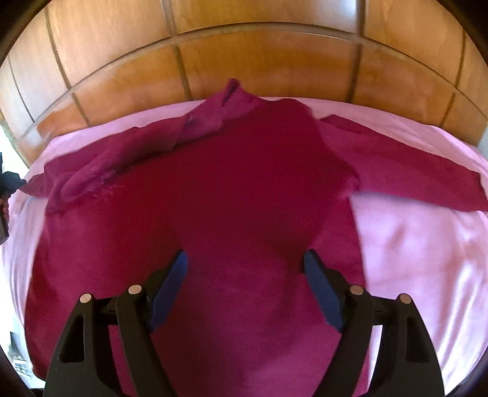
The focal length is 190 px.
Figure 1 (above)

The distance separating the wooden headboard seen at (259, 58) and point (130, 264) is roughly 42 cm.
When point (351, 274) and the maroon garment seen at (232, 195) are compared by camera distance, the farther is the maroon garment seen at (232, 195).
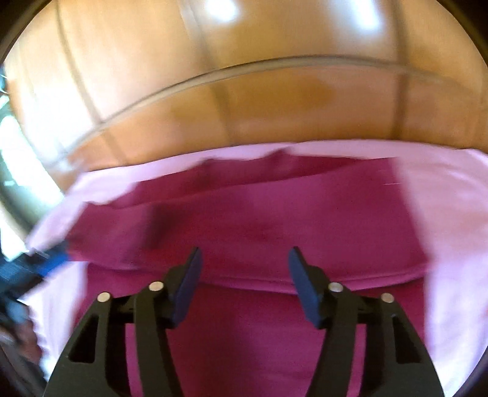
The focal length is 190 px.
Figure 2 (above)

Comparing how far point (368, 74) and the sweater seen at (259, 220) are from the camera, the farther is point (368, 74).
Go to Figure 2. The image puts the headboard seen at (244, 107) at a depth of 34 cm.
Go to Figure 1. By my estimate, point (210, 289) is 12 cm from the camera.
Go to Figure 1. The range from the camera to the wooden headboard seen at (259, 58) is 31 cm.
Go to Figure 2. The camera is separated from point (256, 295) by 14 cm.
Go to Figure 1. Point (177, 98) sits 40 cm from the camera.
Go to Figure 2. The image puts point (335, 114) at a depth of 31 cm.
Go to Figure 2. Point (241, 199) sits 20 cm from the camera.
